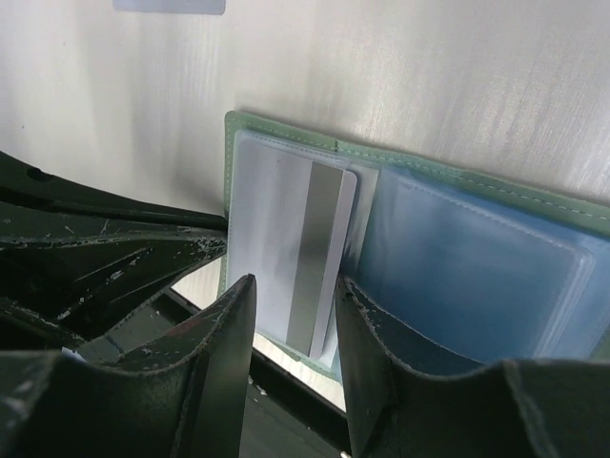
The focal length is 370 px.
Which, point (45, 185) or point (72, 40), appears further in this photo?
point (72, 40)

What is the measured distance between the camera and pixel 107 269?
15.6cm

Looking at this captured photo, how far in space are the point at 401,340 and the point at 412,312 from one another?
0.05m

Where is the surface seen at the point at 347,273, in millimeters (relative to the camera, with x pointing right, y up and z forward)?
(16, -16, 145)

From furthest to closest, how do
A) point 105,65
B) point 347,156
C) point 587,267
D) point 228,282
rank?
point 105,65, point 228,282, point 347,156, point 587,267

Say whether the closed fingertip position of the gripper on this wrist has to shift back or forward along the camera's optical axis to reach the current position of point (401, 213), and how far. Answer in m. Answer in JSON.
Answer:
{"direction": "back", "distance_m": 0.026}

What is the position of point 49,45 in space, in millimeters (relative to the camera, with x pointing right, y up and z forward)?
(-173, 126, 249)

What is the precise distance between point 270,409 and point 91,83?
0.730ft

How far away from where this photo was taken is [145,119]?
20.6 cm

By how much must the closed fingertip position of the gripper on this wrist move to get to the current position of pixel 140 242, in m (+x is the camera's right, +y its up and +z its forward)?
(-0.064, 0.016, 0.004)

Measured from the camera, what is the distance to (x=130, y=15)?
19.2 cm

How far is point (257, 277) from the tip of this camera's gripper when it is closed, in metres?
0.03

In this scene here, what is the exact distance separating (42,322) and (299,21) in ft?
0.50

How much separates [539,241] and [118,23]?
0.22 m

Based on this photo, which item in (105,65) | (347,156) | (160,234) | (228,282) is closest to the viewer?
(347,156)

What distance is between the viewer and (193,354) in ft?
0.24

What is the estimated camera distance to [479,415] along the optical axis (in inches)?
1.52

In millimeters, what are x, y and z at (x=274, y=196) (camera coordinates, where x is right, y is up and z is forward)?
(-12, 14, 150)

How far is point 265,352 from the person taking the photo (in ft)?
0.64

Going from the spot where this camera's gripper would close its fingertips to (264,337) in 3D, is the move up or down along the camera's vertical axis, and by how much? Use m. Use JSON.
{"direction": "down", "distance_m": 0.031}

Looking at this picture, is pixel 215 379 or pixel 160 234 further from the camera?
pixel 160 234

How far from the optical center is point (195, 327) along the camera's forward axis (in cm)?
9.2

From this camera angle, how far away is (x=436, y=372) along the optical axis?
62mm

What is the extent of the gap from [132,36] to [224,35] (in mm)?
69

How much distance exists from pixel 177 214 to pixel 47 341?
0.249 feet

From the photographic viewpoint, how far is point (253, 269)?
16.8 cm
